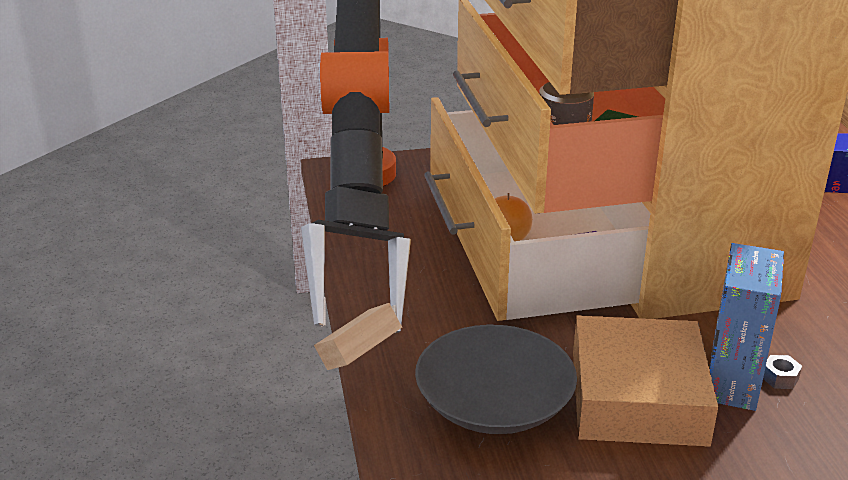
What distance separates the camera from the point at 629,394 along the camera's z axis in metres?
1.140

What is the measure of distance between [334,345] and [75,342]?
5.890 feet

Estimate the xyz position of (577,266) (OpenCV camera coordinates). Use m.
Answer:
(0.193, 0.033, 1.315)

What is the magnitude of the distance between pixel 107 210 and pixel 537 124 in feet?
7.913

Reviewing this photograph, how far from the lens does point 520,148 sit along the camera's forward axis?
128.5cm

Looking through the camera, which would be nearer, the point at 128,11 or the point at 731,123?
the point at 731,123

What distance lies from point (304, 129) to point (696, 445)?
5.612ft

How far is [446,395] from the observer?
3.989ft

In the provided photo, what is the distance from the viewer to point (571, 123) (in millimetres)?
1215

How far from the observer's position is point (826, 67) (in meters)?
1.214

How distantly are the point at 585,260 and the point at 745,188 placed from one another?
213 mm

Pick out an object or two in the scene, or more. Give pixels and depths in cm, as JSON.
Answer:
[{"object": "nut", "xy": [782, 372], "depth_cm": 123.3}, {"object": "box", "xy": [745, 324], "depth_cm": 115.1}]

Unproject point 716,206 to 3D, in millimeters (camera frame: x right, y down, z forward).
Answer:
(360, -41, 1285)

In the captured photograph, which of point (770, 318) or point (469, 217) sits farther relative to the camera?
point (469, 217)

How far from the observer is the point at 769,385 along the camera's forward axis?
1244 mm

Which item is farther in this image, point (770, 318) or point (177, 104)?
point (177, 104)

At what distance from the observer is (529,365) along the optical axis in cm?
125.0

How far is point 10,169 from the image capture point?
11.682 ft
